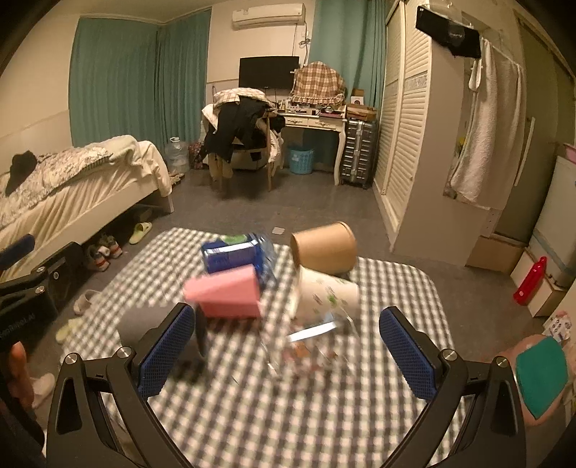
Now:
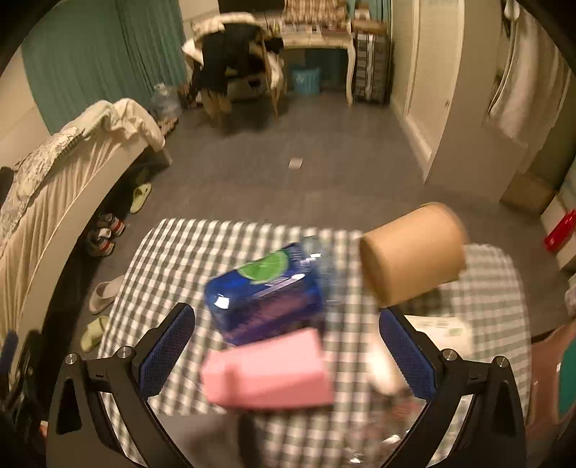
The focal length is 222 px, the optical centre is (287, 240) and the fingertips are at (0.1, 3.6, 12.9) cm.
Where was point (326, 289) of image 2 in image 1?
[269, 266]
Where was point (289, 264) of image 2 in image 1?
[247, 239]
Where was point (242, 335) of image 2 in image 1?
[215, 270]
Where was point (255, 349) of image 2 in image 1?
[220, 273]
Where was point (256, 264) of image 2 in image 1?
[230, 237]
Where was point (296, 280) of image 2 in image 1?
[249, 245]
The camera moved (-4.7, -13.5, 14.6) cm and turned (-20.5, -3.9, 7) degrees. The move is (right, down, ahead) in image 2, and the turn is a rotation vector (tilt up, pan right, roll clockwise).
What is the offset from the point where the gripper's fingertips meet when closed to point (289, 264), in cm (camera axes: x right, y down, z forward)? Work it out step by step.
Same point in image 1: (247, 239)
Lens distortion: small
Without the rotation = (247, 239) rotated by (20.5, 3.9, -7) degrees = (256, 161)
Shift in y = 161 - 264 = -103 px
Pixels from centre = 161 - 240 = -79 px
Depth = (focal length · move down - pixels from centre · move ahead) / shift = (222 · (-13.5) - (-79) · 14.6) / (-103) = (-2997 - (-1153.4)) / (-103) = -1843.6 / (-103) = 17.9 cm
Right of the camera = (x - centre x) · depth / focal length = (289 - 287) · 17.9 / 222 = 0.2 cm
Down from the camera = (y - centre y) · depth / focal length = (264 - 240) · 17.9 / 222 = 1.9 cm
Offset = (right, down, depth) - fingertips = (0.2, 1.9, 17.9) - (0.1, 3.6, 12.9) = (0.1, -1.7, 5.0) cm
Is that point where the fingertips would close? no
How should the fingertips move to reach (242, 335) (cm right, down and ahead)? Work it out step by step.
Same point in image 1: (215, 270)
Lens distortion: small
Without the rotation = (215, 270) rotated by (20.5, 3.9, -7) degrees = (230, 198)
Shift in y = 198 - 335 = -137 px
Pixels from centre = 198 - 240 = -42 px
Depth = (focal length · move down - pixels from centre · move ahead) / shift = (222 · (-13.5) - (-42) · 14.6) / (-137) = (-2997 - (-613.2)) / (-137) = -2383.8 / (-137) = 17.4 cm
Right of the camera ≈ -3.9 cm
Down from the camera ≈ 8.0 cm
Offset = (right, down, depth) - fingertips = (-3.9, 8.0, 17.4) - (0.1, 3.6, 12.9) = (-4.0, 4.4, 4.5) cm
Is that point where the fingertips would close? no
